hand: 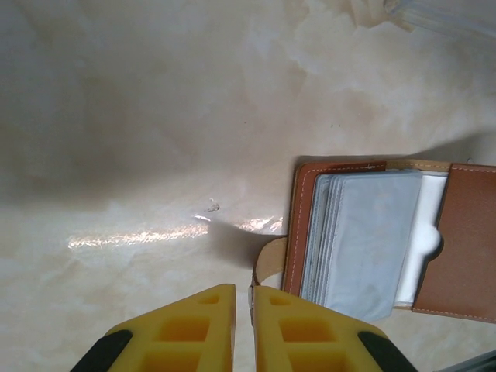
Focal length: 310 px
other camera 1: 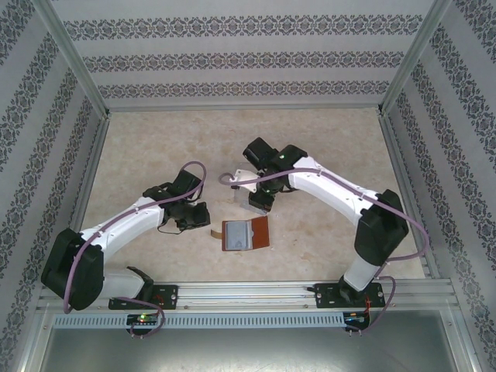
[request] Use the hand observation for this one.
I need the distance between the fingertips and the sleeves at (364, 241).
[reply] 10.2 centimeters.
